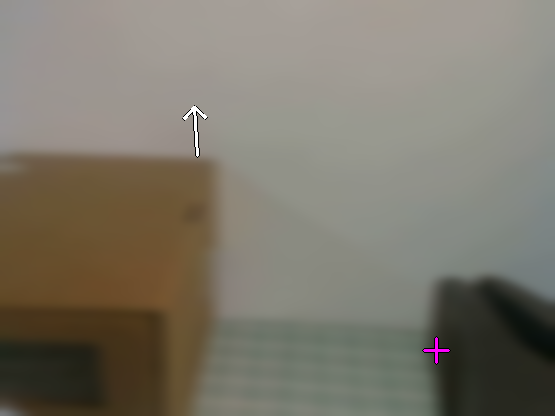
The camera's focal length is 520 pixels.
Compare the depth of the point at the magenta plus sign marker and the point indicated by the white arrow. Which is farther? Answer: The point indicated by the white arrow
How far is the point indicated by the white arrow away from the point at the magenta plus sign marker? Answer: 61.0 cm
